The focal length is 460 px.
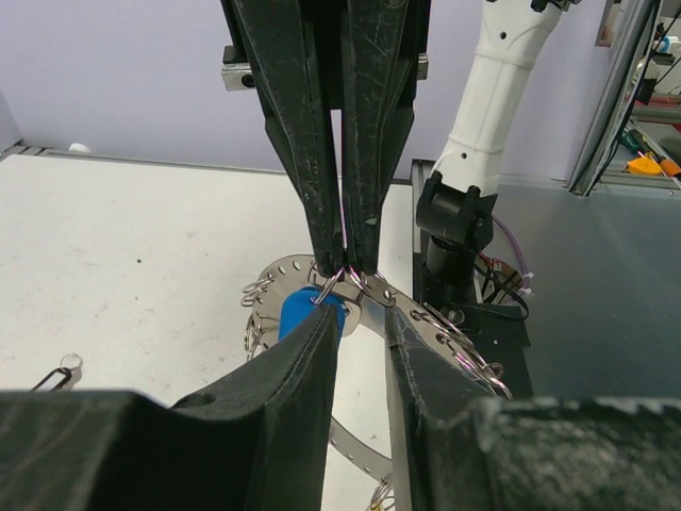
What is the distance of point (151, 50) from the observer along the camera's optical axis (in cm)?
77.7

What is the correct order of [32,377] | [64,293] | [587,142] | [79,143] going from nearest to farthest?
[32,377], [64,293], [587,142], [79,143]

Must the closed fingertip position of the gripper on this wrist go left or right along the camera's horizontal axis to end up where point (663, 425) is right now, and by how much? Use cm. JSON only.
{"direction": "right", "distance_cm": 1.6}

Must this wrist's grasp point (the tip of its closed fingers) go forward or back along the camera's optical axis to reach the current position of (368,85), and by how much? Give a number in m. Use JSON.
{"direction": "back", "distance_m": 0.023}

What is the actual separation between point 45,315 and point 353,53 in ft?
1.856

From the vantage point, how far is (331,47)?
134 mm

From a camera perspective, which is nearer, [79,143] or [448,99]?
[448,99]

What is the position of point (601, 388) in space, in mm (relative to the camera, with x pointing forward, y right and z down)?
(479, 286, 145)

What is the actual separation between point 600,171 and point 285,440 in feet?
2.763

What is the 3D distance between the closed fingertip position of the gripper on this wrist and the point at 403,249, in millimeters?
521

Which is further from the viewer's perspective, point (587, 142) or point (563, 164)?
point (563, 164)

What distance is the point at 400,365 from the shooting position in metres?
0.093

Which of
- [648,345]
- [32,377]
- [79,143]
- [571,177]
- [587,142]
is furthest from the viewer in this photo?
[79,143]

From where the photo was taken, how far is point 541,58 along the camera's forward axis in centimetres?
70.0

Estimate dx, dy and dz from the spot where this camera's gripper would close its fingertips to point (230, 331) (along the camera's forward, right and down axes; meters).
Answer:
(0.391, -0.132, 0.069)

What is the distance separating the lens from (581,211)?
74.4cm

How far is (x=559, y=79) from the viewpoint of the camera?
71.6 cm

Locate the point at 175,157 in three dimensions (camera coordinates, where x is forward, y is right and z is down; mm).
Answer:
(898, -311, -186)

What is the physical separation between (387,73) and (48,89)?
3.030 ft

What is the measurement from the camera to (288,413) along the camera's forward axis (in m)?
0.073

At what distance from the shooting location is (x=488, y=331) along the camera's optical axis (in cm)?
53.5

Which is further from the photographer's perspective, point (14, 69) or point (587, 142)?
point (14, 69)

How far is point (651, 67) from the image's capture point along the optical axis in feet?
3.647

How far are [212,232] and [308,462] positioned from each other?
2.038 feet

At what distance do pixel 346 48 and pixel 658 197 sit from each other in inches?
34.56

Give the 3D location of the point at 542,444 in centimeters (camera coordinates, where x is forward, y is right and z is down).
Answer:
(3.0, 1.4, 1.3)

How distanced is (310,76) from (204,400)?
9.2 cm
